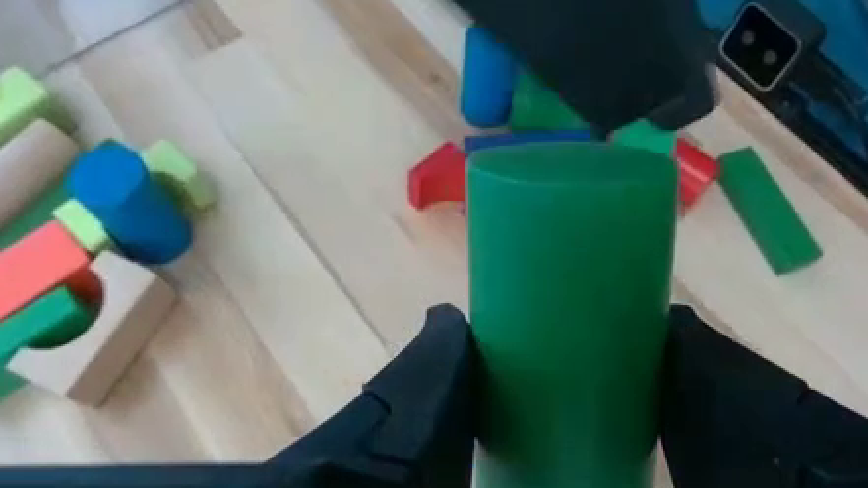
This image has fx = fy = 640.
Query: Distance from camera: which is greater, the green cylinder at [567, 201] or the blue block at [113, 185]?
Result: blue block
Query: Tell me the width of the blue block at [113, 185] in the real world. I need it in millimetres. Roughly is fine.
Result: 30
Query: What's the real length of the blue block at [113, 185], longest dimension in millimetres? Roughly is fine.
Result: 63
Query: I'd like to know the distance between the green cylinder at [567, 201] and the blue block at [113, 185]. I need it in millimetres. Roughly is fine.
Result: 256
